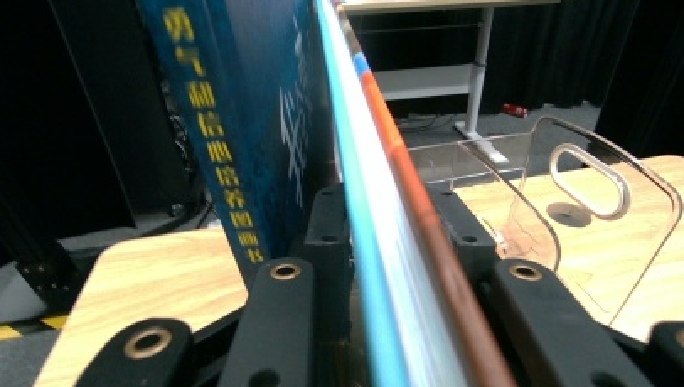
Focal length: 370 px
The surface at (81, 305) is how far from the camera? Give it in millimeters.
359
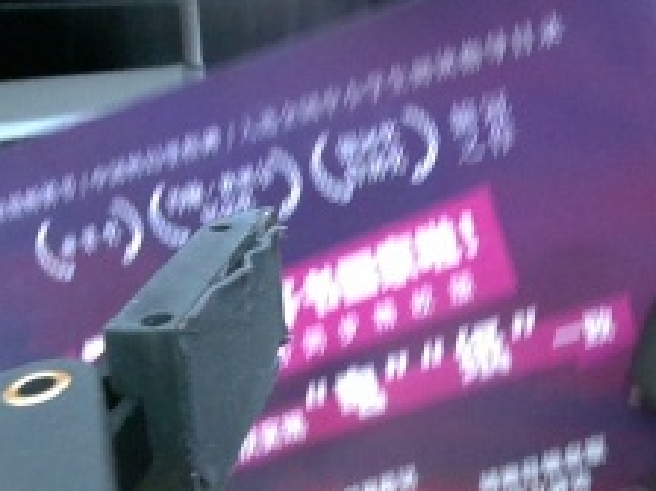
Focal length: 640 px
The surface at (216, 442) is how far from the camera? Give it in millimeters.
79
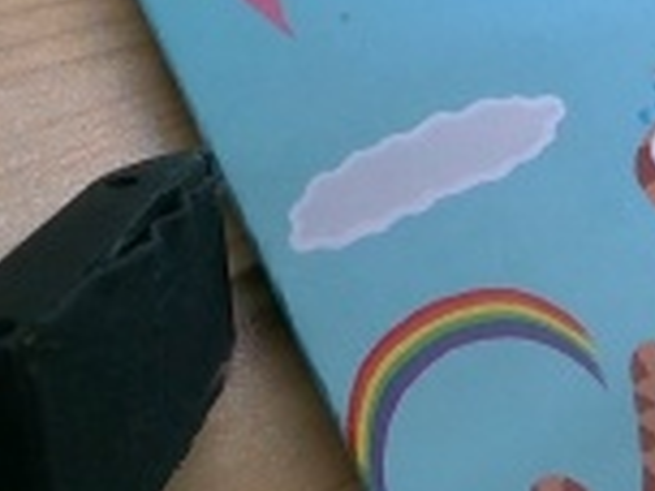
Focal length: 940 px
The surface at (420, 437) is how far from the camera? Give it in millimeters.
87
